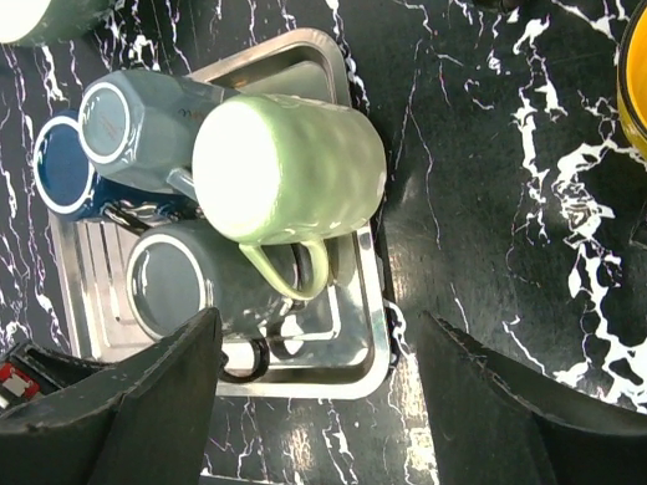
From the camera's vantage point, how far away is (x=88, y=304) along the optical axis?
0.488 m

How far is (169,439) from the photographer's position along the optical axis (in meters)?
0.097

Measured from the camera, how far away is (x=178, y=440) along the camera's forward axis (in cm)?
10.2

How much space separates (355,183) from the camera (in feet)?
0.948

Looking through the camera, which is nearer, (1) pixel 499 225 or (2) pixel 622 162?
(2) pixel 622 162

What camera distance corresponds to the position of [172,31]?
0.407 metres

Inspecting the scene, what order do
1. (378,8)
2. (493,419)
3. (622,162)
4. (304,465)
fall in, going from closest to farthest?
(493,419) → (622,162) → (378,8) → (304,465)

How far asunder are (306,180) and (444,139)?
0.100m

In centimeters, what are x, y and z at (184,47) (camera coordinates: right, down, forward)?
(-11.4, -16.0, 40.2)

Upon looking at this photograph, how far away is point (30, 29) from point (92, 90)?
14.9 centimetres

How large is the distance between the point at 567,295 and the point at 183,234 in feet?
0.757

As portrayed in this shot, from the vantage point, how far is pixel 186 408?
10.8 centimetres

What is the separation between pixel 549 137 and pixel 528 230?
0.177ft

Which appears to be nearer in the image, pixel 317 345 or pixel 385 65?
pixel 385 65

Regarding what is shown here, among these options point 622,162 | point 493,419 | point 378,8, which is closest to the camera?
point 493,419

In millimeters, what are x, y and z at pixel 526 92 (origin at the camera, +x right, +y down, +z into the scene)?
(116, -86, 280)

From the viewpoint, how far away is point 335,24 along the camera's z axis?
335mm

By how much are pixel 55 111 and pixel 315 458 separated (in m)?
0.418

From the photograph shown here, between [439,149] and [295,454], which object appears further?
[295,454]

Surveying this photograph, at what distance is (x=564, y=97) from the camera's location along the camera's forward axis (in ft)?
0.887

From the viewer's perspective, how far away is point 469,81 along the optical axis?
295 mm

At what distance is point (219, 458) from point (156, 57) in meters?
0.350

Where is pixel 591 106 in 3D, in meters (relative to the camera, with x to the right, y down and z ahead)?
(0.146, -0.074, 0.264)
